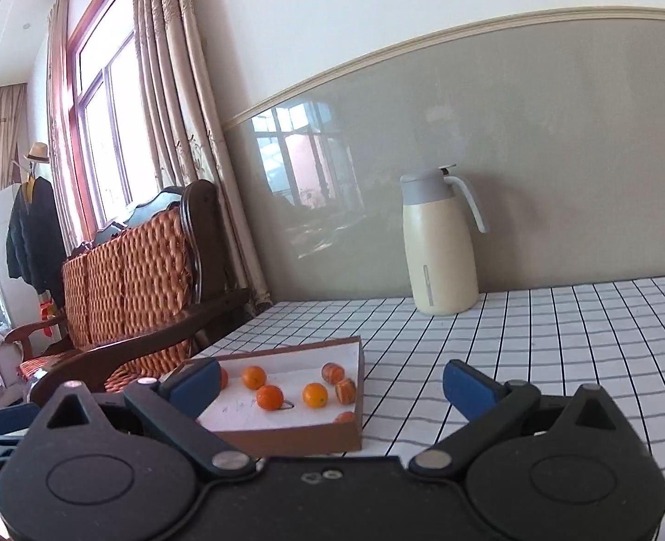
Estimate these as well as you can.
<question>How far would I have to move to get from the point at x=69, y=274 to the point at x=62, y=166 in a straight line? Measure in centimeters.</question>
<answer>approx 69.8 centimeters</answer>
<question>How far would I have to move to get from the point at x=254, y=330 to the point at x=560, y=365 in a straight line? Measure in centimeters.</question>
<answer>approx 65.6 centimeters</answer>
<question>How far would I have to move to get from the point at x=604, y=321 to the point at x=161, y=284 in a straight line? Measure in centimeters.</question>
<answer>approx 110.2 centimeters</answer>
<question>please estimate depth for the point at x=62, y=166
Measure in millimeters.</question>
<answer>That's 1607 millimeters.</answer>
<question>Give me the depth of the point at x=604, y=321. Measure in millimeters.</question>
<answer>422 millimeters or so.</answer>
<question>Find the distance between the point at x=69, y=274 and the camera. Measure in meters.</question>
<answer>Its depth is about 1.600 meters.</answer>
